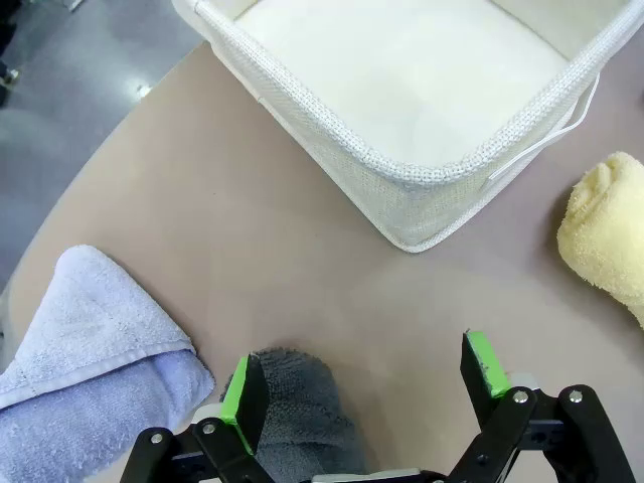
The camera depth at the light blue folded towel at 91,352 is 18.7 centimeters.
Of the spot at 329,376 and the spot at 287,133, the more remote from the camera is the spot at 287,133.
Straight-line distance, the light blue folded towel at 91,352 to the spot at 287,133: 20.8 centimeters.
Of the spot at 321,404 and the spot at 39,146, the one nearer the lens is the spot at 321,404.
Comparing the spot at 130,172 and the spot at 619,351, the smaller distance from the camera belongs to the spot at 619,351.
The range from the camera to the spot at 254,151 is 27.4 centimeters.
